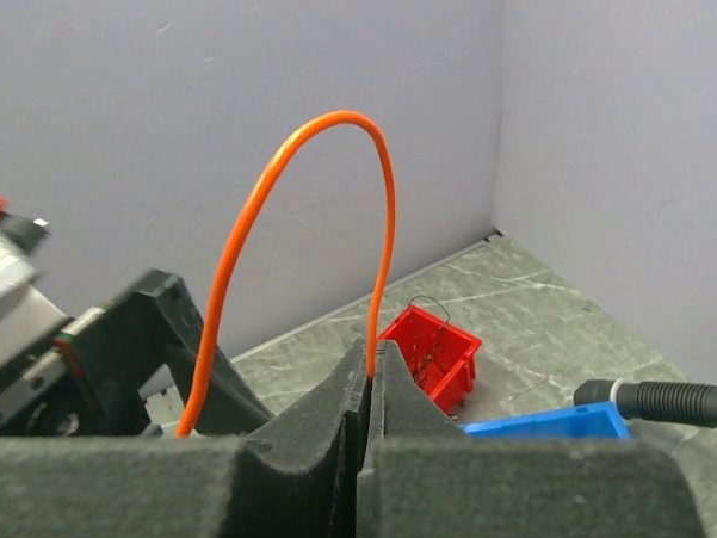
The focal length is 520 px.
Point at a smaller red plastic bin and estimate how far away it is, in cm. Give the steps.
Location: (436, 345)
Opposite edges: (398, 316), (473, 386)
Apparent size = sqrt((473 - 398)**2 + (386 - 316)**2) = 103 px
Actual size ~ 13.5 cm
Depth = focal length * actual size / apparent size = 520 * 13.5 / 103 = 68.2 cm
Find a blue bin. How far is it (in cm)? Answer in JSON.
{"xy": [594, 422], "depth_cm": 55.9}
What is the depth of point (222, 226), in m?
0.697
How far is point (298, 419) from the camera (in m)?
0.087
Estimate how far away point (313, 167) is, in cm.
72.0
